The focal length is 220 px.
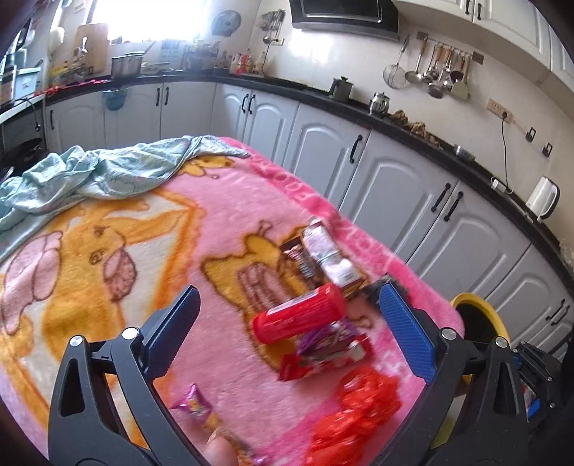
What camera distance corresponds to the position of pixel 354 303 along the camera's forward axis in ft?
0.89

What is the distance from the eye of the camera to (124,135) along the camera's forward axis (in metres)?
1.05

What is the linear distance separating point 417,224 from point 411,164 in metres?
0.23

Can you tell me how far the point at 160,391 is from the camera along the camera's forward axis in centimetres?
13.1

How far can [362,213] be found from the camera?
0.93m

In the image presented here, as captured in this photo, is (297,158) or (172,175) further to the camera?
(297,158)

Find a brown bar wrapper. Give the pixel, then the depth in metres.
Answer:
(299, 261), 0.284 metres

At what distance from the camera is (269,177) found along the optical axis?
48.7cm

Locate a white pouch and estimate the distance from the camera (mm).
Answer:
(328, 256), 291 mm

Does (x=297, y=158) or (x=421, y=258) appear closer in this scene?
(x=421, y=258)

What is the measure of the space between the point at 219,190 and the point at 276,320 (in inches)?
11.25

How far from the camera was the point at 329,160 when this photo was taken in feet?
3.15

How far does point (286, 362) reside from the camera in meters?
0.17

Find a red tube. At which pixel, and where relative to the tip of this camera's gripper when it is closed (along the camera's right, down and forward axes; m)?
[299,312], offset (0.011, 0.037, 0.050)

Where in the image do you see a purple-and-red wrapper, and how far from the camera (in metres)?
(323,352), 0.189 metres

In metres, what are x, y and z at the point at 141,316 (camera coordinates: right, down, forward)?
(-0.151, 0.092, 0.180)

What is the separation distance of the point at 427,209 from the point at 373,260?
21.37 inches

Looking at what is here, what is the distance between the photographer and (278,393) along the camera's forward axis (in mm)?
163

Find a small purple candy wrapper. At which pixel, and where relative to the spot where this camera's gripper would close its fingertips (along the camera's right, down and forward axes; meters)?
(195,401), offset (-0.079, 0.116, 0.005)

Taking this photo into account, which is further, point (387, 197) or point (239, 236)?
point (387, 197)

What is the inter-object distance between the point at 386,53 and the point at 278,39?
3.407 feet

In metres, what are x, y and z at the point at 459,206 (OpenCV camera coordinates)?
(0.619, -0.077, 0.616)
